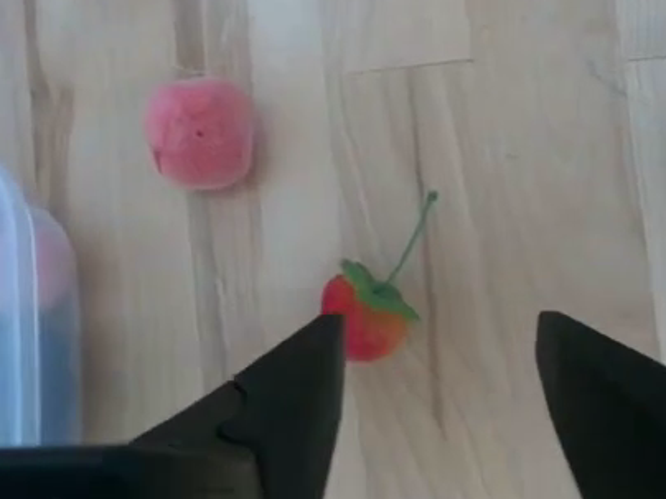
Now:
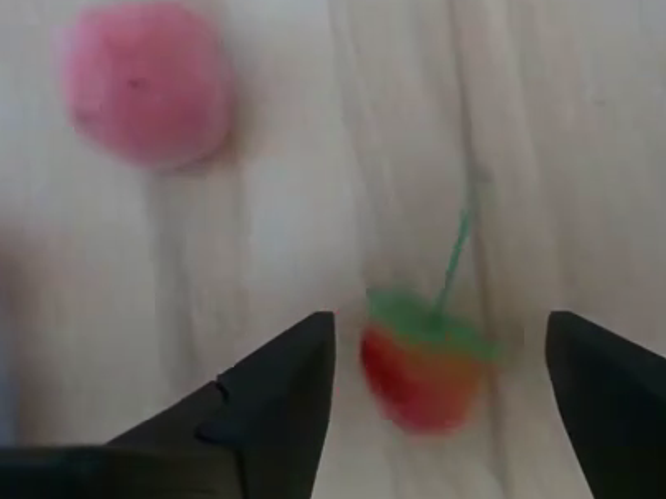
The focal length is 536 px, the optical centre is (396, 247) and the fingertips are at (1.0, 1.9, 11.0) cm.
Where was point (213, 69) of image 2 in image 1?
[247, 125]
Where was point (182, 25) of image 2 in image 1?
[231, 97]
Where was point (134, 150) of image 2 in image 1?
[196, 177]
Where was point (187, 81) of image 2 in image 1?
[231, 133]
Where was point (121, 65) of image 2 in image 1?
[193, 122]
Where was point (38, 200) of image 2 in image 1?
[110, 205]
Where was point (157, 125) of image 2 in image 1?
[212, 161]
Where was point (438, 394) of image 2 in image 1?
[382, 336]
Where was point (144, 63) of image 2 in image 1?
[207, 121]
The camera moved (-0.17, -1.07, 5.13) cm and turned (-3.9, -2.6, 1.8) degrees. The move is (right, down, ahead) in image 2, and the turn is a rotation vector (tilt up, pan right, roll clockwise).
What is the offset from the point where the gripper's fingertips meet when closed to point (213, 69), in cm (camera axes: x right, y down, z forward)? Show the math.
Match in image 1: (247, 125)
Lens distortion: small
Corrected for the turn = (247, 125) rotated by (3.9, 2.6, -1.8) degrees = (266, 92)
Parallax in x = 266 - 213 = 53 px
Pixels from centre = 266 - 396 = -130 px
Depth = (focal length × move right - pixels from centre × move ahead) / parallax = (536 × (-0.17) - (-130) × 5.13) / 53 = (-91.12 - (-666.9)) / 53 = 575.78 / 53 = 10.9 cm
Right of the camera = (x - centre x) × depth / focal length = (213 - 396) × 10.9 / 536 = -3.7 cm
Down from the camera = (y - centre y) × depth / focal length = (69 - 247) × 10.9 / 536 = -3.6 cm
Offset = (right, down, depth) - fingertips = (-3.7, -3.6, 10.9) - (1.0, 1.9, 11.0) = (-4.7, -5.5, -0.1) cm
If I closed now, would that point be between the fingertips? no
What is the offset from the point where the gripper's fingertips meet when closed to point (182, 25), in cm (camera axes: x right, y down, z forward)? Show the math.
Match in image 1: (231, 97)
Lens distortion: small
Corrected for the turn = (231, 97) rotated by (3.9, 2.6, -1.8) degrees = (249, 64)
Parallax in x = 249 - 182 = 67 px
Pixels from centre = 249 - 396 = -147 px
Depth = (focal length × move right - pixels from centre × move ahead) / parallax = (536 × (-0.17) - (-147) × 5.13) / 67 = (-91.12 - (-754.11)) / 67 = 662.99 / 67 = 9.9 cm
Right of the camera = (x - centre x) × depth / focal length = (182 - 396) × 9.9 / 536 = -4.0 cm
Down from the camera = (y - centre y) × depth / focal length = (25 - 247) × 9.9 / 536 = -4.1 cm
Offset = (right, down, depth) - fingertips = (-4.0, -4.1, 9.9) - (1.0, 1.9, 11.0) = (-5.0, -6.0, -1.1) cm
If I closed now, would that point be between the fingertips? no
